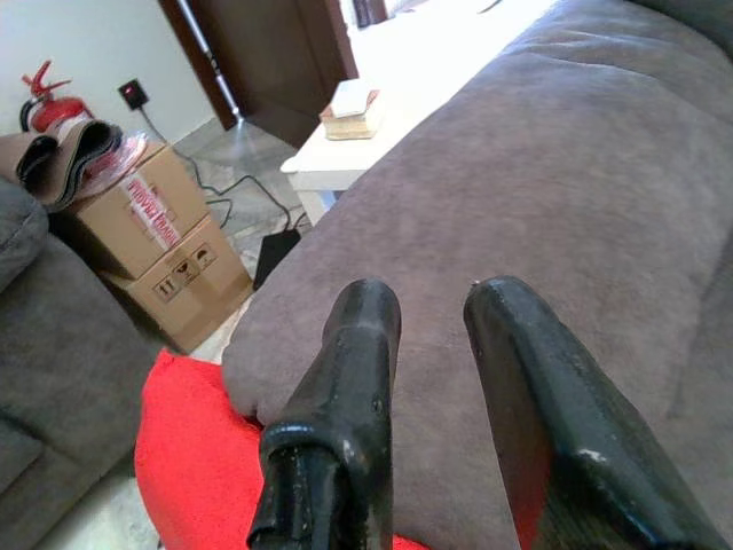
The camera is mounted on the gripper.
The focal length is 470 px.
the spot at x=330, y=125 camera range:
84.8 cm.
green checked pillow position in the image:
Not in the image.
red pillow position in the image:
x=189, y=440
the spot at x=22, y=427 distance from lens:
66.6 cm.
